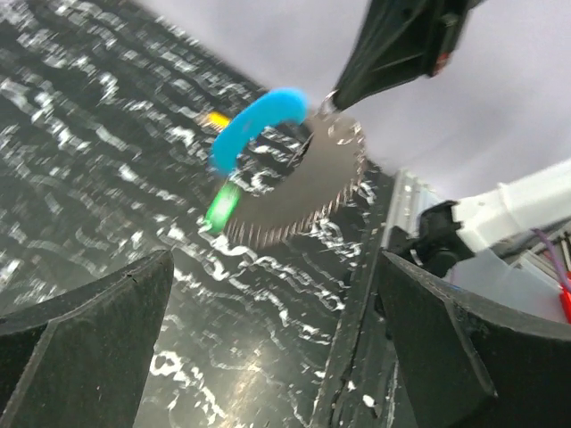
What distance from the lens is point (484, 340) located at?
7.3 cm

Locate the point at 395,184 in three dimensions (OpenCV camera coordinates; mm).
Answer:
(255, -72, 764)

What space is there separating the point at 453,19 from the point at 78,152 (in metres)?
0.45

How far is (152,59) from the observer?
639mm

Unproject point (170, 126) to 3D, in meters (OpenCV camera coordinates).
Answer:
(-0.175, -0.147, 0.563)

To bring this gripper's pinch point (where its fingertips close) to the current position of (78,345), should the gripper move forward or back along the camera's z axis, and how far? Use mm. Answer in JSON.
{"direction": "back", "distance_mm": 70}

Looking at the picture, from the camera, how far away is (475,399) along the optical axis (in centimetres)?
7.5

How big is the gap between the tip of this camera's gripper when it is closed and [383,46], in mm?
197

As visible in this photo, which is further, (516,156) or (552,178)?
(516,156)

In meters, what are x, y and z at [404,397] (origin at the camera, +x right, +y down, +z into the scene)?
(0.169, 0.242, 0.464)

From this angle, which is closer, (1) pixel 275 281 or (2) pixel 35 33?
(1) pixel 275 281

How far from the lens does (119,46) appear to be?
0.62 metres

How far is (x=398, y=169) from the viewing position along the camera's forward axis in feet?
2.61

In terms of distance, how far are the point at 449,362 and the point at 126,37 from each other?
2.447 feet

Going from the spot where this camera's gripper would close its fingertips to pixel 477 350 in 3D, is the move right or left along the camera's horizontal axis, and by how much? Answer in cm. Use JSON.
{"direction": "right", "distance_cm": 4.5}

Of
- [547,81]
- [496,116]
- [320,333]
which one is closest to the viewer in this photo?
[320,333]

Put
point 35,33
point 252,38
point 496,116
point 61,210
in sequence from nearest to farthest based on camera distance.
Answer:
1. point 61,210
2. point 35,33
3. point 496,116
4. point 252,38

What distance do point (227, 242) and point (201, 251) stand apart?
41 mm

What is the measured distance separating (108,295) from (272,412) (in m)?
0.35

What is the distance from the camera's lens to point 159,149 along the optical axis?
20.69 inches

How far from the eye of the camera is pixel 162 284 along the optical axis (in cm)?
13.6

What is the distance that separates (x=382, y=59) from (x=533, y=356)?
262 mm

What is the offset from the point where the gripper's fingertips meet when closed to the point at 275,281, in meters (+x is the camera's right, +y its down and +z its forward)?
(-0.003, 0.070, 0.332)

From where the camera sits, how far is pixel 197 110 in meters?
0.61

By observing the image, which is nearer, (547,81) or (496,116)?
(547,81)

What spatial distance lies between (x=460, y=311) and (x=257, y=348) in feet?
1.20

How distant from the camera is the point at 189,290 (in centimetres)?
42.1
